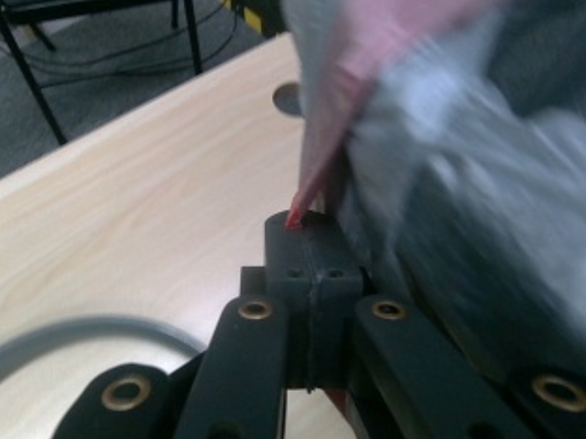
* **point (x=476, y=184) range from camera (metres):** 0.078
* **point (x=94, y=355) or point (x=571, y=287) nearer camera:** point (x=571, y=287)
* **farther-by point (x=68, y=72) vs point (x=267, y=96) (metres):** 0.808
